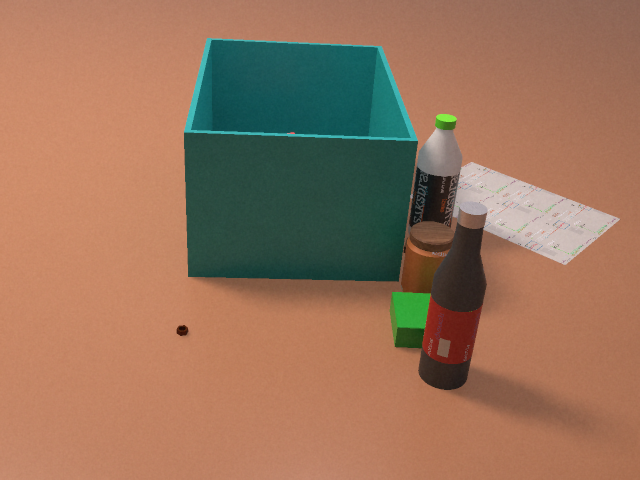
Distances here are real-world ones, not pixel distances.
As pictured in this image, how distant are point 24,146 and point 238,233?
1.910 ft

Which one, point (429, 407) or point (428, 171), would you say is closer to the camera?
point (429, 407)

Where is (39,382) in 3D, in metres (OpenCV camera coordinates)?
(-0.323, 0.164, 0.895)

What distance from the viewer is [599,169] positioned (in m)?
1.494

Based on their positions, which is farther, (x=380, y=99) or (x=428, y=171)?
(x=380, y=99)

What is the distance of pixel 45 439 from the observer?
822mm

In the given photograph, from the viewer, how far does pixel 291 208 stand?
104.8 centimetres

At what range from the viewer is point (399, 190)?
41.04 inches

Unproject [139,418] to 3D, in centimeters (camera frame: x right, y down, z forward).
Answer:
(-19.9, 19.6, 85.6)

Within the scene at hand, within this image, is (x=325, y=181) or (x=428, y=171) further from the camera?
(x=428, y=171)

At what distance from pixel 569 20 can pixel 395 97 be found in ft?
5.037

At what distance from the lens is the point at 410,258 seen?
105.3 cm

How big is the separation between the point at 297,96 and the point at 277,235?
1.302 feet

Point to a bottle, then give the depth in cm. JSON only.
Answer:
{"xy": [437, 175], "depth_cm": 115.7}

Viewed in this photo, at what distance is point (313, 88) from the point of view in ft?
4.502

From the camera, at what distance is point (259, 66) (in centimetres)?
134.7

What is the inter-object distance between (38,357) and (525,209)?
82.1 cm

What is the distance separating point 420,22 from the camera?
230.9 cm
